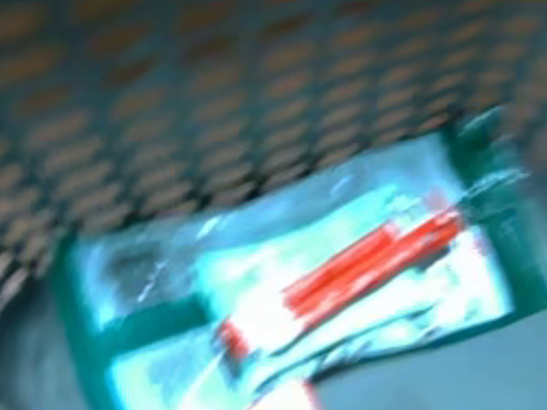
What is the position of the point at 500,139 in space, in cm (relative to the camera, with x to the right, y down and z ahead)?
(15.5, -4.5, 46.8)

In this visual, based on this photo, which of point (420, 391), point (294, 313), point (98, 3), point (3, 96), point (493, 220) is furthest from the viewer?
point (493, 220)

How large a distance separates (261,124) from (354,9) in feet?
0.272

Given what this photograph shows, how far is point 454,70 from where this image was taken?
41.3cm

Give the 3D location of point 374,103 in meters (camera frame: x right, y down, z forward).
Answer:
(0.060, -0.059, 0.411)

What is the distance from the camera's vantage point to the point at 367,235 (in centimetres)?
41.7

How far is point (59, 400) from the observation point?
0.415 metres

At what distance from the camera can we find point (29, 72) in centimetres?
29.1

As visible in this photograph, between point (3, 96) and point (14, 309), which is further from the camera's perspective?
point (14, 309)

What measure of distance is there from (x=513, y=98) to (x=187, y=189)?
21.6cm

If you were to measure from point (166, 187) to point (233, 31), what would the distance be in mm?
116

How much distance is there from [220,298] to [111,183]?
0.087m

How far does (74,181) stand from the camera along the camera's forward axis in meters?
0.366

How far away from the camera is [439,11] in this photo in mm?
358

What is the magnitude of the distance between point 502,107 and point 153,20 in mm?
262

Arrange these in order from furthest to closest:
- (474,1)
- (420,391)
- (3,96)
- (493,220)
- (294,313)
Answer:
(493,220) > (420,391) > (294,313) > (474,1) > (3,96)

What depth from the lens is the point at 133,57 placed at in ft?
0.999

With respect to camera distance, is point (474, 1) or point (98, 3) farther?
point (474, 1)

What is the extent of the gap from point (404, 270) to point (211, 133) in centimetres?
13.8

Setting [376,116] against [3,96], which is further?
[376,116]

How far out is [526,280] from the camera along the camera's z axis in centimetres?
43.6

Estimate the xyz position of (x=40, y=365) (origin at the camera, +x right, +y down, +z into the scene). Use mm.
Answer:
(-131, 93, 421)

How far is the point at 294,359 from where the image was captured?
1.290 feet
